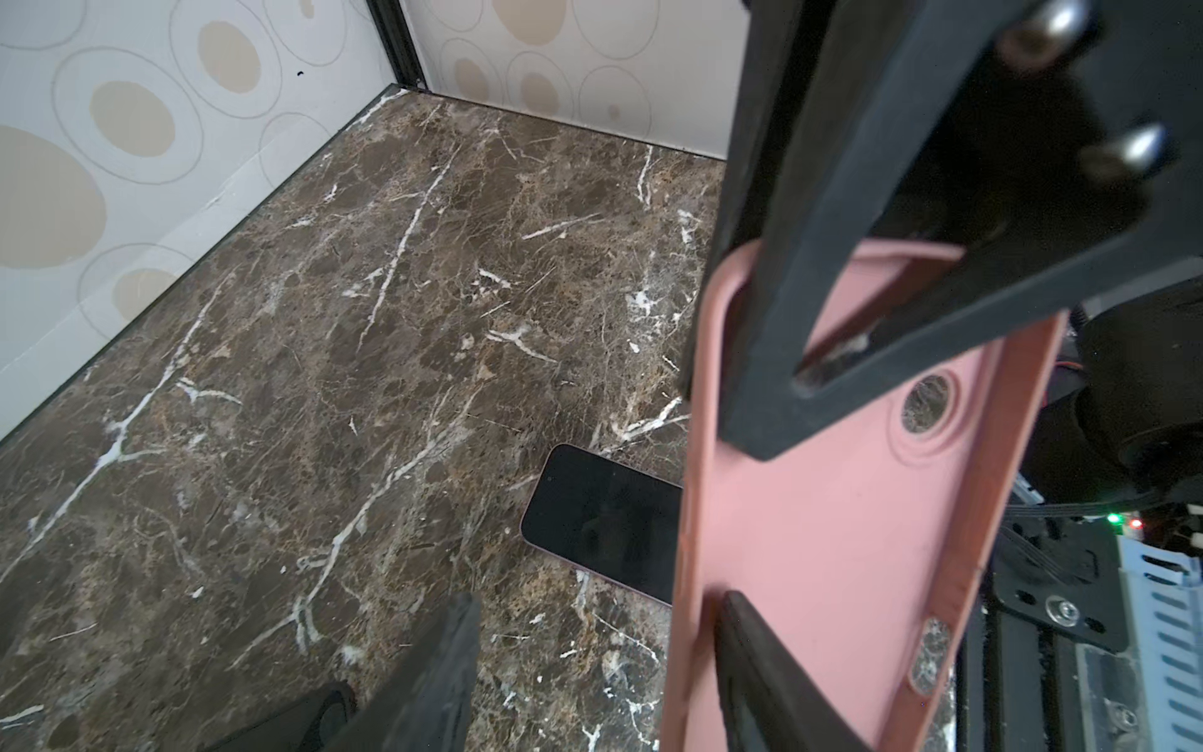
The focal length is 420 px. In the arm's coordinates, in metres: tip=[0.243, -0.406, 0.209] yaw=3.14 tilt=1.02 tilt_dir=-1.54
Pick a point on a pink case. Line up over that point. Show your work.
Pink case: at (849, 531)
Where the gripper would land: (608, 644)
Gap right in the picture ~ 0.062 m
Gap up in the picture ~ 0.017 m
Picture right, in the arm's axes = (cos(yaw), sin(yaw)) = (cos(3.14), sin(3.14)) = (-1.000, 0.002)
Picture up, in the arm's axes = (-sin(yaw), cos(yaw)) = (-0.002, -1.000)
Move = gap right * picture right + gap up * picture up = 0.062 * (-1.000, 0.002) + 0.017 * (-0.002, -1.000) = (-0.062, -0.017) m
Target = tip + move = (0.243, -0.406) + (-0.062, -0.017) = (0.181, -0.423) m
Length of the move = sqrt((-0.062)**2 + (-0.017)**2) = 0.064 m
Lined up already (within 0.02 m)? 0.064 >= 0.02, so no
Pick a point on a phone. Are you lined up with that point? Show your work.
Phone: at (603, 512)
Where the gripper would land: (608, 644)
Gap right in the picture ~ -0.001 m
Gap up in the picture ~ 0.073 m
Picture right, in the arm's axes = (cos(yaw), sin(yaw)) = (cos(3.14), sin(3.14)) = (-1.000, 0.002)
Picture up, in the arm's axes = (-sin(yaw), cos(yaw)) = (-0.002, -1.000)
Move = gap right * picture right + gap up * picture up = -0.001 * (-1.000, 0.002) + 0.073 * (-0.002, -1.000) = (0.001, -0.073) m
Target = tip + move = (0.243, -0.406) + (0.001, -0.073) = (0.244, -0.479) m
Length of the move = sqrt(0.001**2 + (-0.073)**2) = 0.073 m
Lined up (within 0.02 m)? 0.073 >= 0.02, so no
